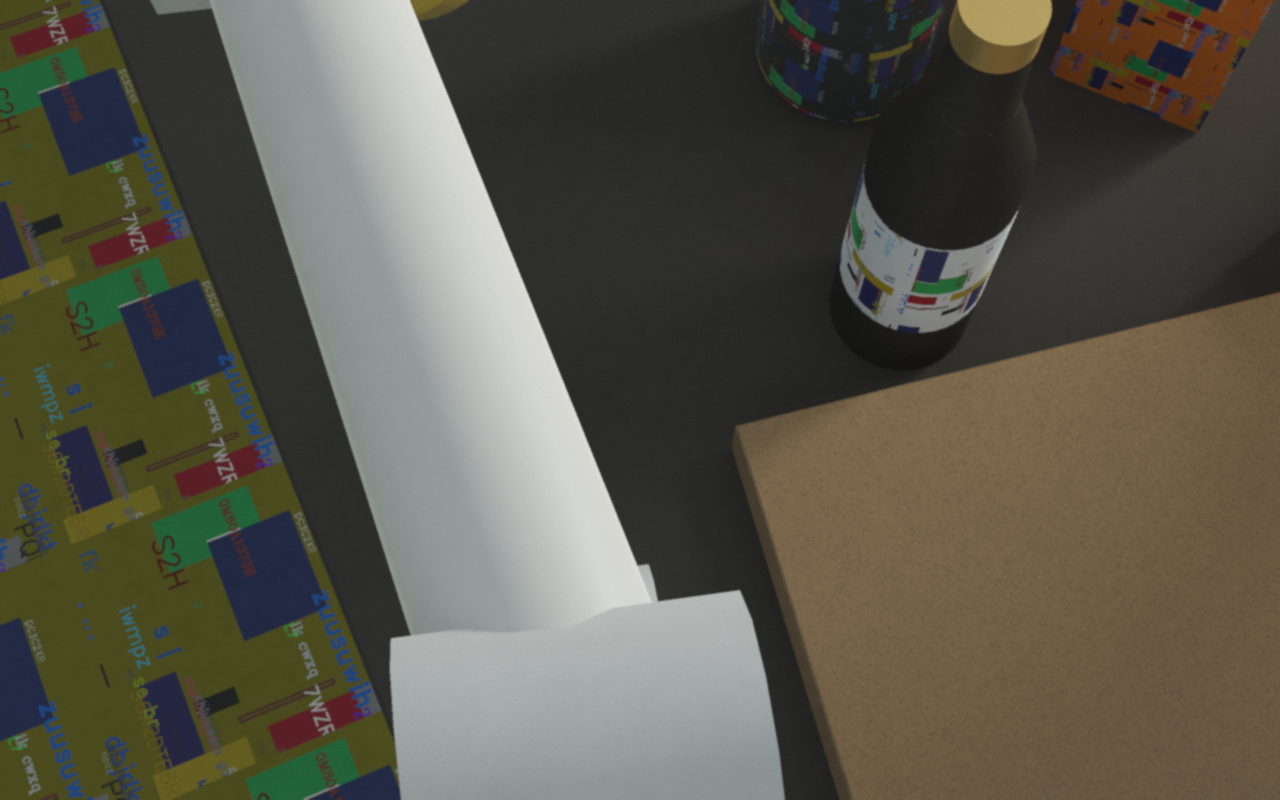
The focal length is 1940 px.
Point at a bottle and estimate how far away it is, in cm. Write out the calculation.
Position in the image: (940, 190)
Opposite edges: (866, 156), (1022, 199)
Apparent size = sqrt((1022 - 866)^2 + (199 - 156)^2) = 162 px
Real size: about 5.8 cm
Depth = focal length * real size / apparent size = 1940 * 5.8 / 162 = 69.5 cm
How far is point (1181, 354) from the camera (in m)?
0.800
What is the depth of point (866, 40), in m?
0.799
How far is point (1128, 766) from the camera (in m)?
0.736
